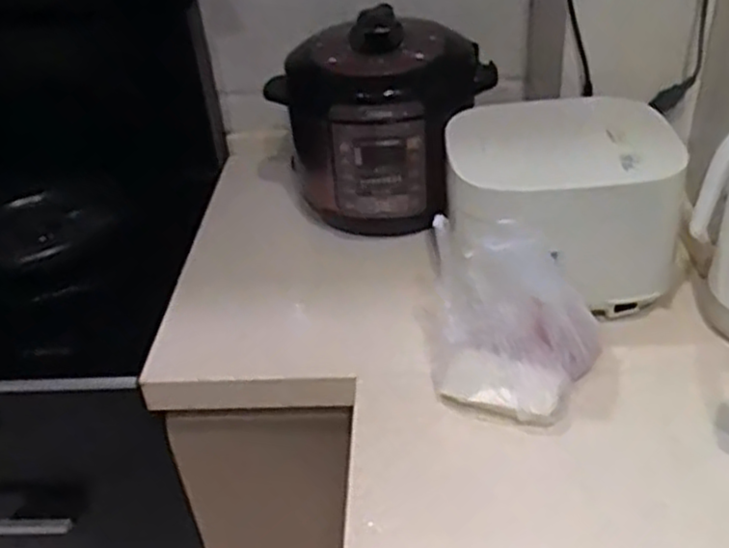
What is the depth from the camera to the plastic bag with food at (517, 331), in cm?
81.5
